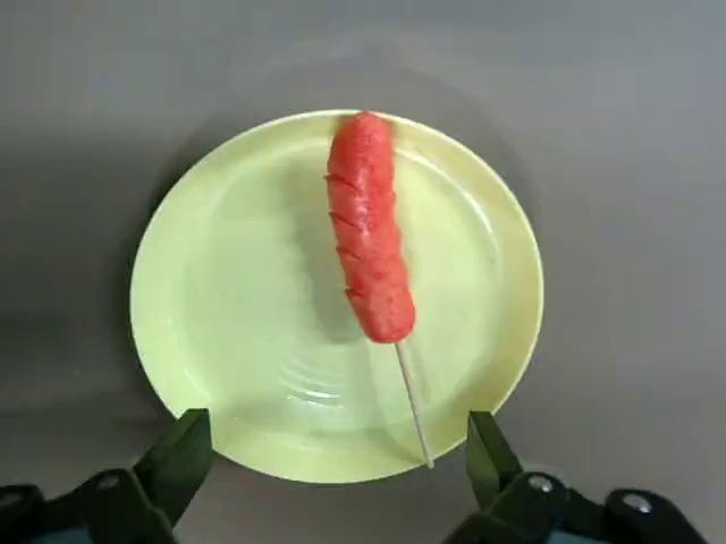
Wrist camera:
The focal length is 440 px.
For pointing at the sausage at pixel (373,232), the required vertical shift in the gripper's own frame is up.
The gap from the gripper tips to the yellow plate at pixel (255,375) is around 7.9 centimeters.
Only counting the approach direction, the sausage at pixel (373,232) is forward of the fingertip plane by 2.7 centimeters.
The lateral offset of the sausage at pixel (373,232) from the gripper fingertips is 1.1 centimeters right.
